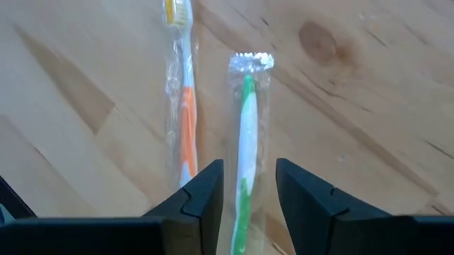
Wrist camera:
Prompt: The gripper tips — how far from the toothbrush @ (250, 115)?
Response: roughly 1.6 in

